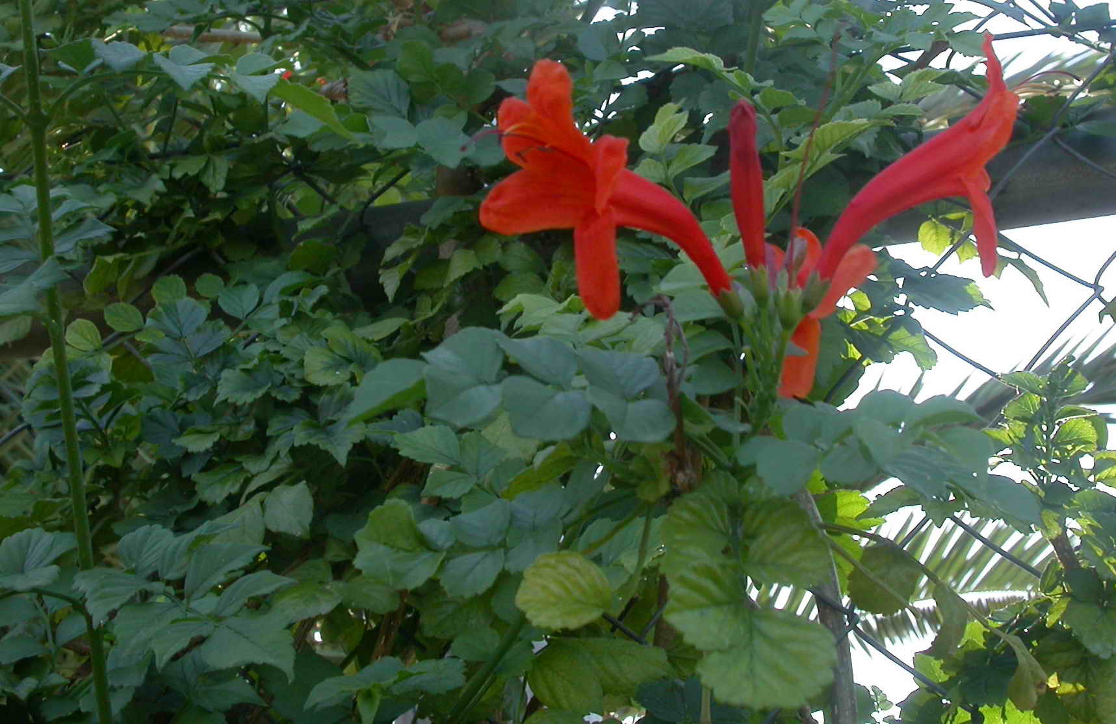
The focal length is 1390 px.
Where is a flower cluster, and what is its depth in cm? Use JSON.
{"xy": [645, 205], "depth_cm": 23.8}
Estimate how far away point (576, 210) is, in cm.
23.4
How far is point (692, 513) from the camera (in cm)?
22.0
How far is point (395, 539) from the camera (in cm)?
26.8
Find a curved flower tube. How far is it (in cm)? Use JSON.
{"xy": [869, 208], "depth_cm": 24.4}
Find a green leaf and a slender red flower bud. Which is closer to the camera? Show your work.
Green leaf: at (748, 641), depth ~ 20.2 cm
Slender red flower bud: at (747, 181), depth ~ 23.7 cm
Depths: 20.2 < 23.7
Answer: green leaf
